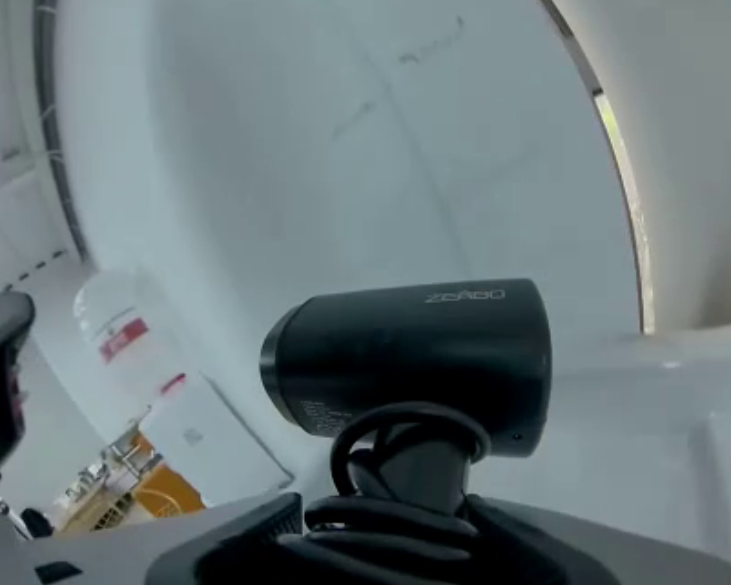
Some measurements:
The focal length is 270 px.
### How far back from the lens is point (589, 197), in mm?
About 251 mm

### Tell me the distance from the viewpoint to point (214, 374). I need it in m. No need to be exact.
About 0.89 m

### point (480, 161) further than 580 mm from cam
No

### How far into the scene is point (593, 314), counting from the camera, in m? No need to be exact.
About 0.29 m

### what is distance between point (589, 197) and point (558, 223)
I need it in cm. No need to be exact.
About 4 cm

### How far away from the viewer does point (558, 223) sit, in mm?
About 277 mm

